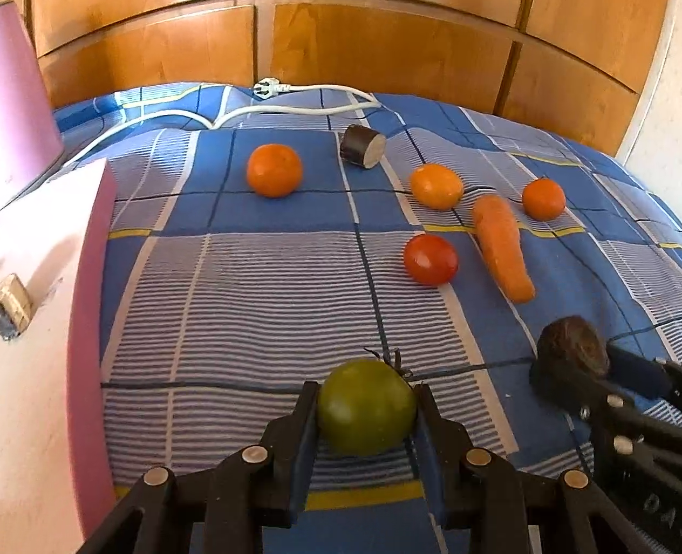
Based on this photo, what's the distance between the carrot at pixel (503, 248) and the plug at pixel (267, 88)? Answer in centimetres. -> 38
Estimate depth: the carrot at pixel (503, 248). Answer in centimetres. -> 18
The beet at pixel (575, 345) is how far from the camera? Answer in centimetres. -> 12
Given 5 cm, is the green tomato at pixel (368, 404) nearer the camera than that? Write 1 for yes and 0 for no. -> 0
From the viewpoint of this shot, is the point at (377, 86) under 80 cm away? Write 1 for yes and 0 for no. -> 1
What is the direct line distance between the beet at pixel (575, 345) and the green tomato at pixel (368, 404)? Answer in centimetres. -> 10
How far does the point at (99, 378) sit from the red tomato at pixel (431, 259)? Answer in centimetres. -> 17
